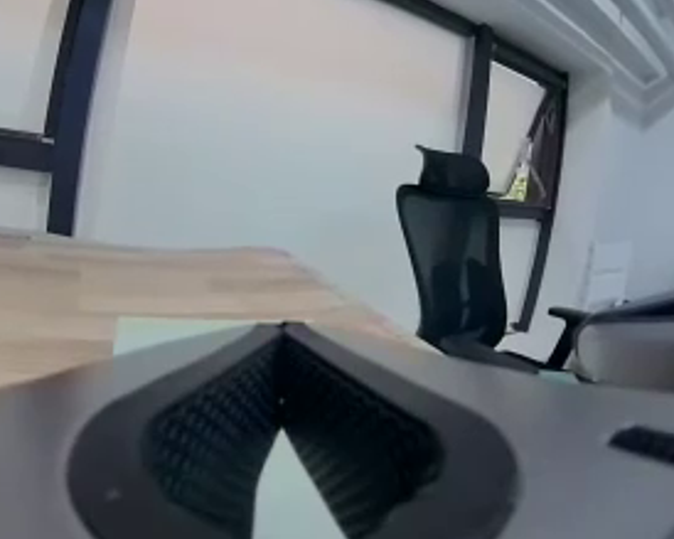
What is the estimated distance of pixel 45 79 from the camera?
2.529 ft

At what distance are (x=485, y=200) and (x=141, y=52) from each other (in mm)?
1305

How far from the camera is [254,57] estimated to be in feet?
3.602

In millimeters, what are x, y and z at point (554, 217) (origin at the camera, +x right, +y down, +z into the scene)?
(1408, -261, 2294)

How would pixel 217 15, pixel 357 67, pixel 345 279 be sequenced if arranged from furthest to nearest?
pixel 345 279 → pixel 357 67 → pixel 217 15

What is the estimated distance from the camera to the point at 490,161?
193.6cm

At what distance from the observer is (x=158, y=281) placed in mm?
623

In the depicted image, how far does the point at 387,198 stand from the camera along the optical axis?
1.603m

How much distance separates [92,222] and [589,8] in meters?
2.495

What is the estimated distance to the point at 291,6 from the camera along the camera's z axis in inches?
43.21

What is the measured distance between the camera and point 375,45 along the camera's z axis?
4.381 feet

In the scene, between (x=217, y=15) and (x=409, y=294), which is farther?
(x=409, y=294)

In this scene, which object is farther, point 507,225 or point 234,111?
point 507,225

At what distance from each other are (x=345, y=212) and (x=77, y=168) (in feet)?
3.288

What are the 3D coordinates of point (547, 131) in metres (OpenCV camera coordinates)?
(1.355, -0.779, 2.123)

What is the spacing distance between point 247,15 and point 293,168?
584 mm

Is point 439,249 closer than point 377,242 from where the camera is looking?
Yes

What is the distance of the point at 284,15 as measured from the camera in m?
1.097

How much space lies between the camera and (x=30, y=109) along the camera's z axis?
0.782 meters

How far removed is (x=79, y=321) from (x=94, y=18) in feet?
2.894

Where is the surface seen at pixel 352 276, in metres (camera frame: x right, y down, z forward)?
(0.069, 0.033, 1.634)

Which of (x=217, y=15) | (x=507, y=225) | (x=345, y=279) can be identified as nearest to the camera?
(x=217, y=15)

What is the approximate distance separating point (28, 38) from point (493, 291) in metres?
1.729
